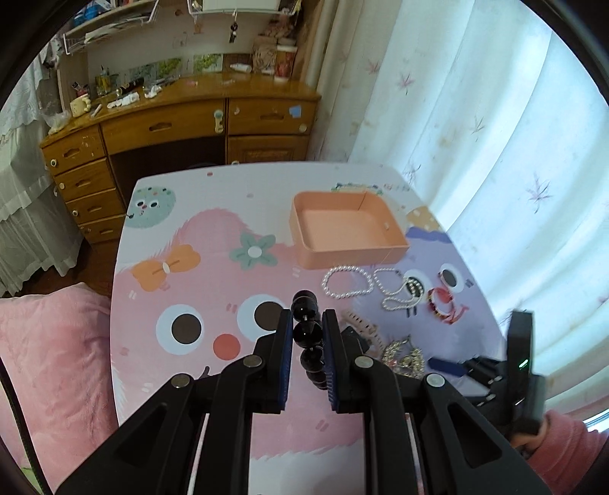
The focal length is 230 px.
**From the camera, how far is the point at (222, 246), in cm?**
34.7 cm.

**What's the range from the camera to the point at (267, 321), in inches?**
11.5 in.

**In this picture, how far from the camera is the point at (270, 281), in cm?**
32.9 cm.

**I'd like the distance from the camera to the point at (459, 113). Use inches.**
13.6 in.

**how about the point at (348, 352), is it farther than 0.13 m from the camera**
Nope.

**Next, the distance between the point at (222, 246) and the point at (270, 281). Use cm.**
9.6 cm.

